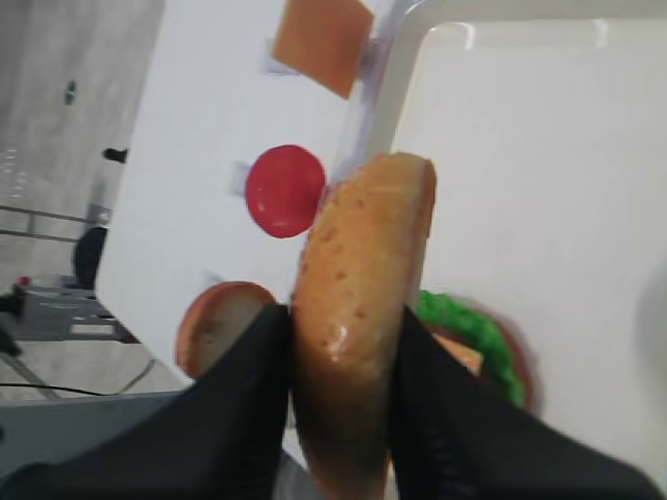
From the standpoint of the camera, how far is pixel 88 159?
9.082 feet

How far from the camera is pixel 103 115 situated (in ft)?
8.915

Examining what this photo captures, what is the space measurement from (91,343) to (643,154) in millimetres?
2724

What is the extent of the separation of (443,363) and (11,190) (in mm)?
4059

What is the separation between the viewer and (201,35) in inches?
25.66

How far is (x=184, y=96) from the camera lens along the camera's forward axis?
2.150 feet

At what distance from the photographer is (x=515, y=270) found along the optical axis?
0.337m

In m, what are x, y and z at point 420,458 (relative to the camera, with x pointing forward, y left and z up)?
(0.080, -0.013, -0.035)

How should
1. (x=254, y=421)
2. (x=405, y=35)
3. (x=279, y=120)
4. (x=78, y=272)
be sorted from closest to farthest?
(x=254, y=421)
(x=405, y=35)
(x=279, y=120)
(x=78, y=272)

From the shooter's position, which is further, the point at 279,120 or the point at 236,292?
the point at 279,120

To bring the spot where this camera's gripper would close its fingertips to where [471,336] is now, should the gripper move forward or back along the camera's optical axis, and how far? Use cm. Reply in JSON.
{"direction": "forward", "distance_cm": 20.4}

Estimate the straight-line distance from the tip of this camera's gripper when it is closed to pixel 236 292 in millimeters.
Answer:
310

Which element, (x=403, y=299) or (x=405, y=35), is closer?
(x=403, y=299)

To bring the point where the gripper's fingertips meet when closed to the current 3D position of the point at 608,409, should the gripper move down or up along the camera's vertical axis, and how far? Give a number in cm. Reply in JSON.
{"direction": "down", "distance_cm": 7.4}

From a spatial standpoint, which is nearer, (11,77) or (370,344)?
(370,344)

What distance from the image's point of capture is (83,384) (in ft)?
8.343

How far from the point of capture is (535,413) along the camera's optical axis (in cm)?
31.5

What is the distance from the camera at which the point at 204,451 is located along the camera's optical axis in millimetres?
62

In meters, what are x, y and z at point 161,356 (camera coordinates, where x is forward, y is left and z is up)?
(0.604, 0.207, -0.145)

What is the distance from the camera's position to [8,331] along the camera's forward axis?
3.697ft

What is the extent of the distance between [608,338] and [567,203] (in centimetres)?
8.4

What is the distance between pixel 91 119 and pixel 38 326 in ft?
6.374

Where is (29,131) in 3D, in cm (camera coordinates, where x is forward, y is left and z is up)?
(340.8, 203.8, 67.8)

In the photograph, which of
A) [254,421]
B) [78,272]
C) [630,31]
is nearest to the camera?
[254,421]

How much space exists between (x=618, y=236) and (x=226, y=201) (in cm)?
39.3

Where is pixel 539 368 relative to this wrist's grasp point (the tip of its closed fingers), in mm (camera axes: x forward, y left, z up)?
(195, -126, -58)
